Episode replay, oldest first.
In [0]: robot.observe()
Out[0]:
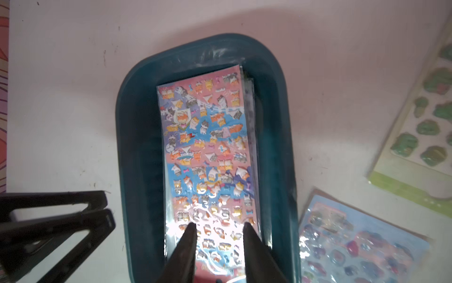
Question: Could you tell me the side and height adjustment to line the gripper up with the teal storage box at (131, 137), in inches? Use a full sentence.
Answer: In the plane perpendicular to the gripper's axis, the tool must move to align with the teal storage box at (131, 137) by 3.9 in to the left and 0.5 in up.

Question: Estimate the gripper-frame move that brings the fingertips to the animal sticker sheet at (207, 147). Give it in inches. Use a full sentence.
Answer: Using the gripper's own axes, the move from the fingertips to the animal sticker sheet at (207, 147) is 0.5 in to the left, 0.1 in up and 3.7 in forward.

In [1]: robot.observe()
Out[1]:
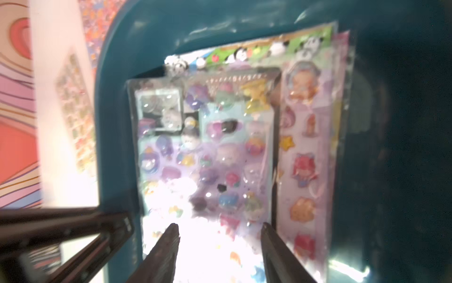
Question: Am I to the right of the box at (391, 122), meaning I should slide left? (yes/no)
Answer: No.

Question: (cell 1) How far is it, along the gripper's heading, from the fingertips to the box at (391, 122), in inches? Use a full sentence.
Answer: Counting only the direction the gripper points, the box at (391, 122) is ahead of the jaw tips by 0.5 in.

